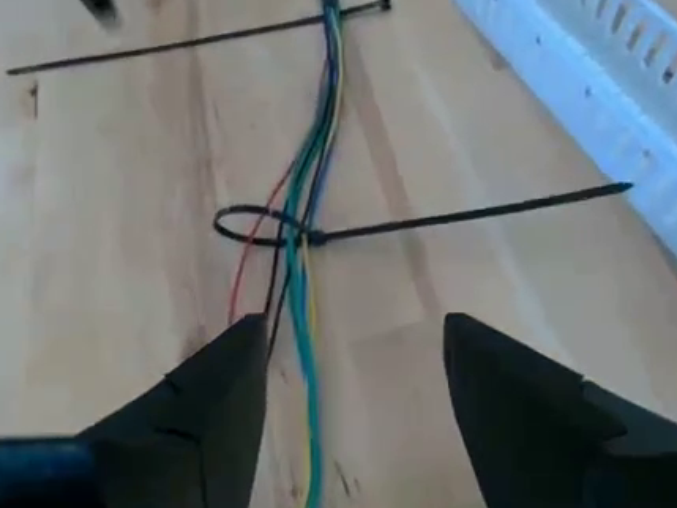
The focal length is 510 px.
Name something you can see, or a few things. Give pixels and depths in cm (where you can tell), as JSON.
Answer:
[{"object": "cables", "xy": [302, 295]}, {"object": "slotted white duct", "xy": [654, 130], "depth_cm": 23.3}]

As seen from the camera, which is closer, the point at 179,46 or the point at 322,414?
the point at 322,414

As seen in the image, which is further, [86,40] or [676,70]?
[86,40]

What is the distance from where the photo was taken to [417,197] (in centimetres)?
28.0

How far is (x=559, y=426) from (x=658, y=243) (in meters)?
0.22

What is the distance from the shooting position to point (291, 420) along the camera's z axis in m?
0.24

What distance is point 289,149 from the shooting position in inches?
12.13

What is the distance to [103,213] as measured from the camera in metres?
0.31

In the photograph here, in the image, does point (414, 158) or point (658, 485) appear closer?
point (658, 485)

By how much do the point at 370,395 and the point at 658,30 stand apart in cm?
22.9

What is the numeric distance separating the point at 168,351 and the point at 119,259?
69 mm

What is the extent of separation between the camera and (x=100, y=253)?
29.9 centimetres

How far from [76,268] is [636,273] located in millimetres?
302

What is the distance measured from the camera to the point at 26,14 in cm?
41.2

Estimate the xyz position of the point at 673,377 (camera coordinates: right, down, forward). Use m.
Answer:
(0.143, 0.053, 0.221)

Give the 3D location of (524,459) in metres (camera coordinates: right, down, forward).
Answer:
(0.028, 0.031, 0.077)

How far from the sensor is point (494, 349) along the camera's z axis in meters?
0.09

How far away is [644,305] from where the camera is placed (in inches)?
9.31
